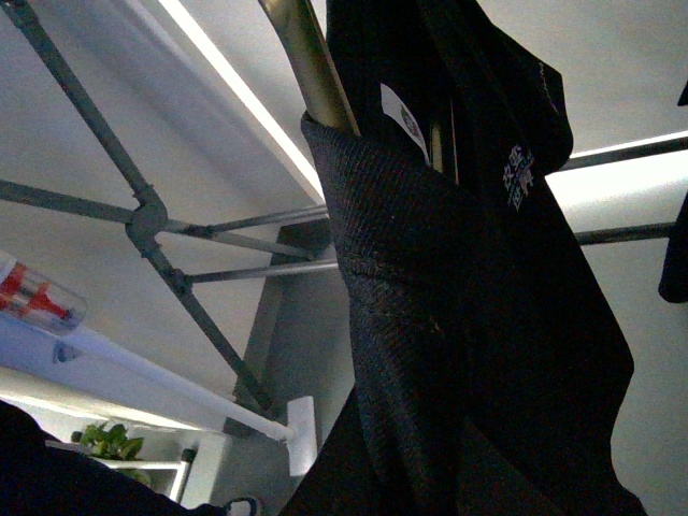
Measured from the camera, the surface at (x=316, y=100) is 3.0 inches away.
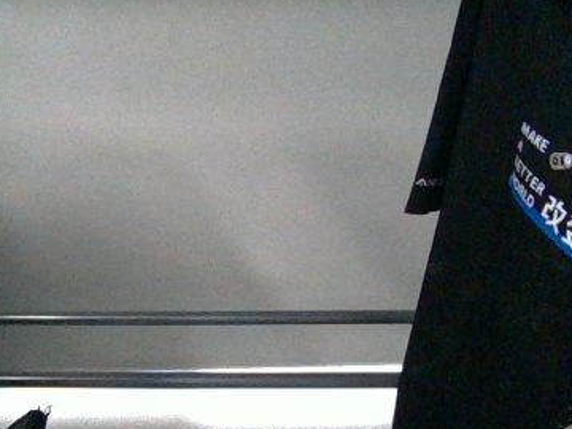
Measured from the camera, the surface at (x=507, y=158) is 27.4 inches away.
